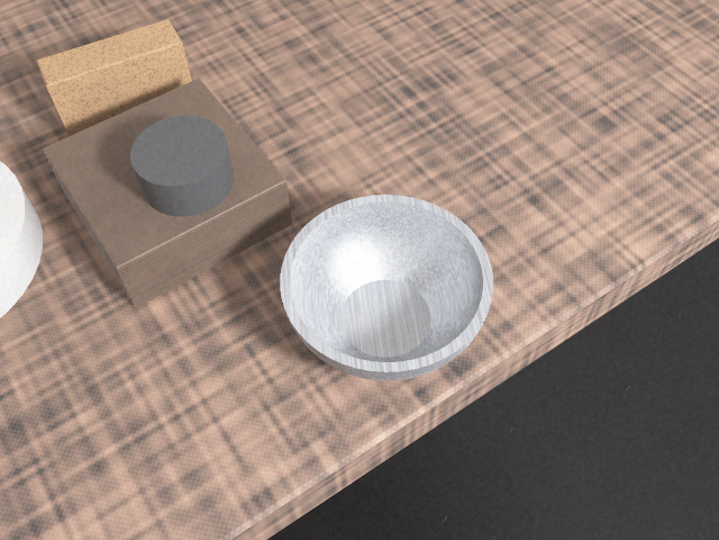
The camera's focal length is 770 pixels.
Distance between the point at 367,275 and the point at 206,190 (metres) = 0.084
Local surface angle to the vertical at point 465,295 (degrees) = 32
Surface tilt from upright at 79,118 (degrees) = 0
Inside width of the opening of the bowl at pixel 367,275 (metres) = 0.081
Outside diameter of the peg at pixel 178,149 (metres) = 0.043
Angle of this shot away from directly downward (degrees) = 35
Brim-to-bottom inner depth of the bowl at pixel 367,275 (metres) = 0.033
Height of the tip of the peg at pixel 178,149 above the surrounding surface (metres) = 0.021
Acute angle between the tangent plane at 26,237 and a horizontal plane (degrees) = 90
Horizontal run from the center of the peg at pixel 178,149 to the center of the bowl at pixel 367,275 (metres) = 0.108
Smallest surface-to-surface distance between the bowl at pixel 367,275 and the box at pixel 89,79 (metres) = 0.134
